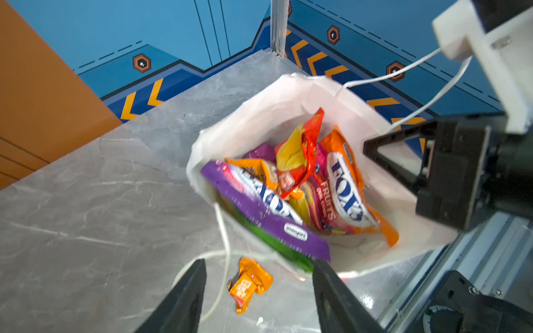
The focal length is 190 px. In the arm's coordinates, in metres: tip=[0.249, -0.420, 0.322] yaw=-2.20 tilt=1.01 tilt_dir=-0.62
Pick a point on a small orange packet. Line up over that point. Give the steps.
Small orange packet: at (249, 284)
Where the gripper would land: (259, 280)
Gap right in the picture ≈ -0.017 m
Gap up in the picture ≈ -0.005 m
Picture right, in the arm's axes = (cos(yaw), sin(yaw)) = (cos(-2.20), sin(-2.20)) = (-0.589, -0.808)
Picture up, in the arm's axes = (-sin(yaw), cos(yaw)) = (0.808, -0.589)
Move = gap right × picture right + gap up × picture up = -0.017 × (-0.589, -0.808) + (-0.005) × (0.808, -0.589) = (0.006, 0.017) m
Target = tip + move = (0.249, -0.420) + (0.006, 0.017) = (0.255, -0.403) m
Distance to move = √(0.006² + 0.017²) = 0.018 m
Lined up already (within 0.02 m)? 0.018 < 0.02, so yes
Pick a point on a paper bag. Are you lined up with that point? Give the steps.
Paper bag: at (259, 115)
Where the gripper would land: (259, 280)
Gap right in the picture ≈ 0.002 m
Gap up in the picture ≈ 0.174 m
Picture right, in the arm's axes = (cos(yaw), sin(yaw)) = (cos(-2.20), sin(-2.20)) = (-0.589, -0.808)
Picture up, in the arm's axes = (-sin(yaw), cos(yaw)) = (0.808, -0.589)
Move = gap right × picture right + gap up × picture up = 0.002 × (-0.589, -0.808) + 0.174 × (0.808, -0.589) = (0.139, -0.104) m
Target = tip + move = (0.249, -0.420) + (0.139, -0.104) = (0.388, -0.524) m
Distance to move = √(0.139² + (-0.104)²) = 0.174 m
Lined up (within 0.02 m)? 0.174 ≥ 0.02, so no
